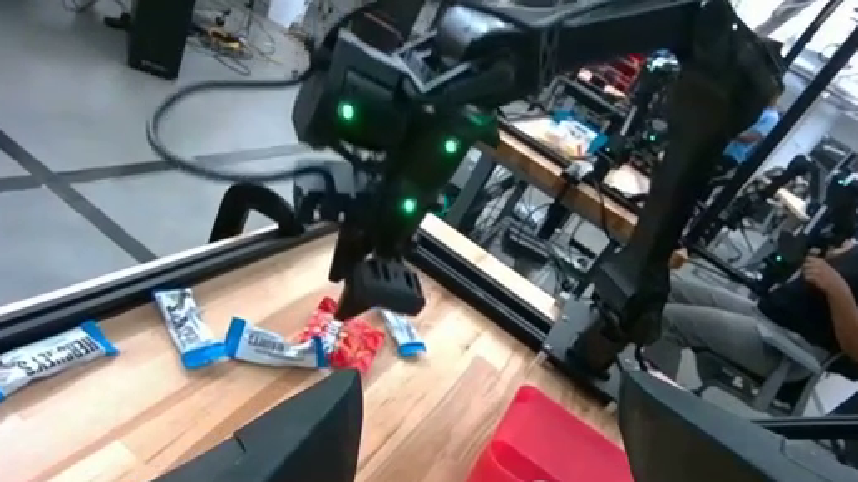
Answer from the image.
approach-axis distance from the jaw tips to the crinkled red packet:
0.388 meters.
required lateral move for the crinkled red packet:
Left.
